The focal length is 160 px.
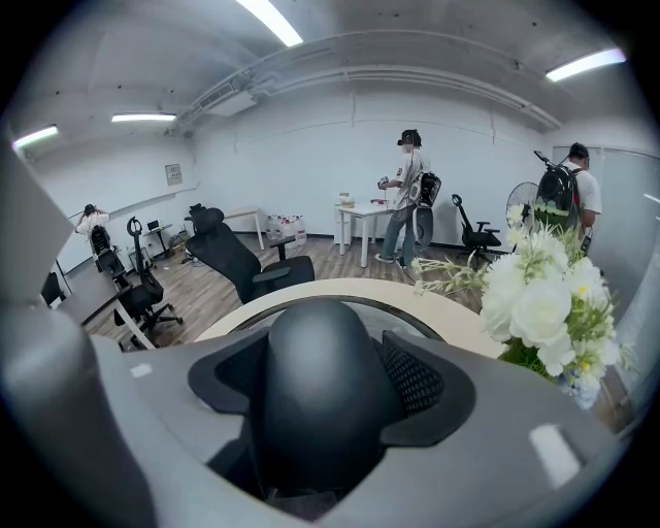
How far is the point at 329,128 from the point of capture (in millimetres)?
2227

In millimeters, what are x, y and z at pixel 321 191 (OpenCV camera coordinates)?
(-144, -1253, 2761)

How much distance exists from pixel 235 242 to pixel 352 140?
2422 millimetres

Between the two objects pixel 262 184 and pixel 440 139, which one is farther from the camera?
pixel 262 184

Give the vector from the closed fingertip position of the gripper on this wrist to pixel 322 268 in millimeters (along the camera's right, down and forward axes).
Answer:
(-87, 87, 2052)

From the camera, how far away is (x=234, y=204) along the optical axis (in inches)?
135.76

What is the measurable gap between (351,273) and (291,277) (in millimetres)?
1030

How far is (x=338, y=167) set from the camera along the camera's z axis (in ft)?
8.18

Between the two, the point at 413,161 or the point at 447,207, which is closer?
the point at 413,161

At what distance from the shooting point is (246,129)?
8.326 ft

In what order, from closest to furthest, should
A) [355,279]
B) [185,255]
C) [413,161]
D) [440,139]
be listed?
[355,279] → [413,161] → [440,139] → [185,255]

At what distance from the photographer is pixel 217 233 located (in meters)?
1.06

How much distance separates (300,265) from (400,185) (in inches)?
55.54

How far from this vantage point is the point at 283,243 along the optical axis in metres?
1.37

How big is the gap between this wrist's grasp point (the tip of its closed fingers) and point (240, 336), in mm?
57

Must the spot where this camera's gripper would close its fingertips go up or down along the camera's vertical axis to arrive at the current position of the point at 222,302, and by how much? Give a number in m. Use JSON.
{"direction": "down", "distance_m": 0.466}

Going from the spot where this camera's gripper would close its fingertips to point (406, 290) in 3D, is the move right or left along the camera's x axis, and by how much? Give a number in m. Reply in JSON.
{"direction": "right", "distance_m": 0.309}

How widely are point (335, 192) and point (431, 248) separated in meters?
2.03

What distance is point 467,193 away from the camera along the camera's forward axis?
6.668 feet

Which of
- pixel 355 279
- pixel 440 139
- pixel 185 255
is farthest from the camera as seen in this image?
pixel 185 255

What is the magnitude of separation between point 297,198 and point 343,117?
1.71 m

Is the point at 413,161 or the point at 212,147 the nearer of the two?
the point at 413,161

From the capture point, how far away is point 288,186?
2881 mm

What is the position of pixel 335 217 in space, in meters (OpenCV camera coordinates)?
(0.118, -0.733, 2.689)

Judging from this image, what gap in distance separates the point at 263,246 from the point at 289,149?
1.96 metres

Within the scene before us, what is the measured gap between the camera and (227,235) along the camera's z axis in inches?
45.53

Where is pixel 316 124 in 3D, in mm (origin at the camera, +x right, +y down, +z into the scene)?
(-227, -2374, 2242)
